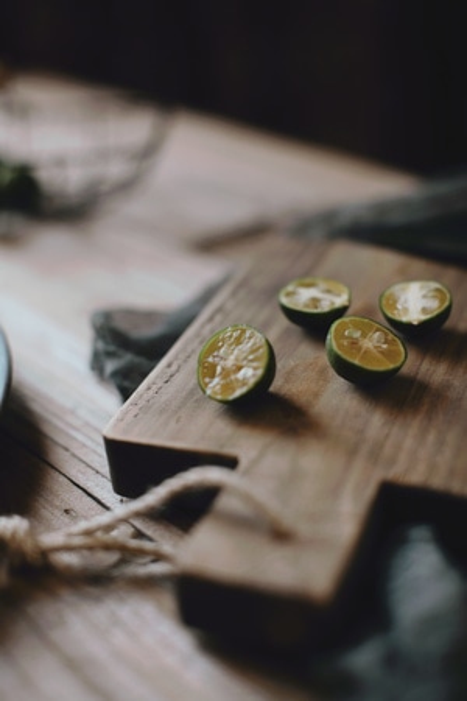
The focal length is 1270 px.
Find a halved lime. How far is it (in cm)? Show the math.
Pixel: (363, 349)
Opposite edges: (326, 338), (402, 363)
Size in the image = √((402 - 326)² + (363 - 338)²) = 80 px
True size ≈ 3.9 cm
Depth = focal length × true size / size in the image = 1270 × 3.9 / 80 = 61.9 cm
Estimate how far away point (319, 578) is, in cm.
50.7
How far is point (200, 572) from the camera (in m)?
0.511
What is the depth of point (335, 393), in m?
0.617
